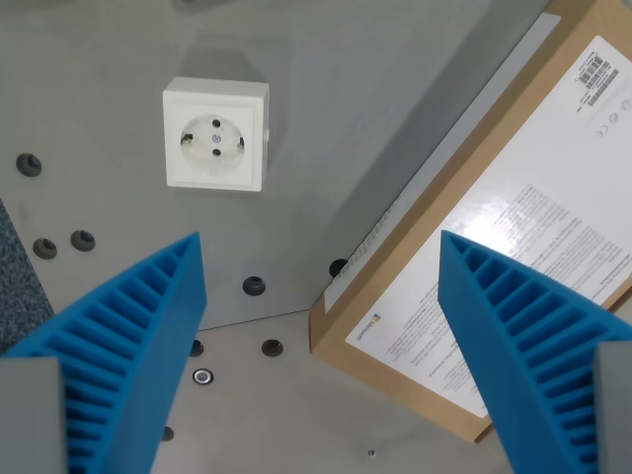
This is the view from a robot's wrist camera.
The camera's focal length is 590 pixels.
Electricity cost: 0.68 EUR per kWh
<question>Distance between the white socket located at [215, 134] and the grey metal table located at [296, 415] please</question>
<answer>Around 268 mm.</answer>
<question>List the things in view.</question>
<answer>Power socket, cardboard box, grey surface, blue gripper fingers</answer>
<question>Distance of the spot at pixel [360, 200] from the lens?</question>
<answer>Around 445 mm.</answer>
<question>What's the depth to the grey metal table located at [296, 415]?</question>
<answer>Around 530 mm.</answer>
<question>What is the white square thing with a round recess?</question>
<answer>It is a surface-mounted electrical power socket.</answer>
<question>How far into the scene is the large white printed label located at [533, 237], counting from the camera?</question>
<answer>Around 391 mm.</answer>
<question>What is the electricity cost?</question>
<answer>0.68 EUR per kWh</answer>
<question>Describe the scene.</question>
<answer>A white power socket and a brown cardboard box with printed white labels lie on a grey surface dotted with dark round holes. Two blue ribbed gripper fingers reach in from the left and right.</answer>
